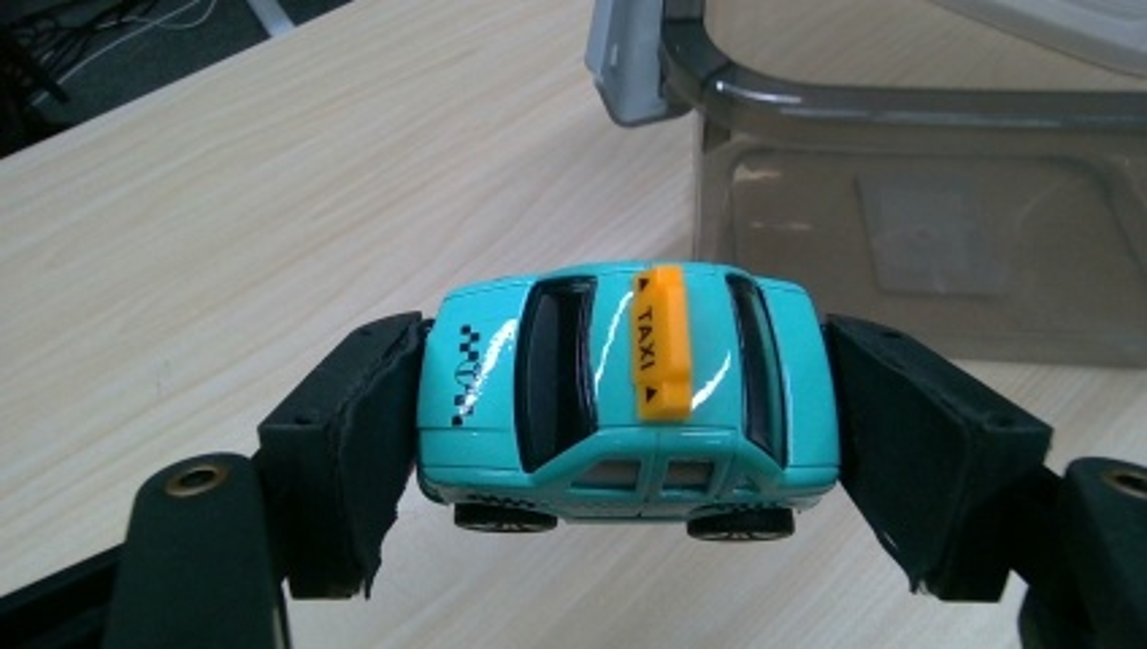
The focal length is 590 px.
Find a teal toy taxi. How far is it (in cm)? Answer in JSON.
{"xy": [626, 401], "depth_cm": 6.6}
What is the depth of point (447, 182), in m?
0.305
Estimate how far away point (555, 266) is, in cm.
27.0
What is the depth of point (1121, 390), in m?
0.219
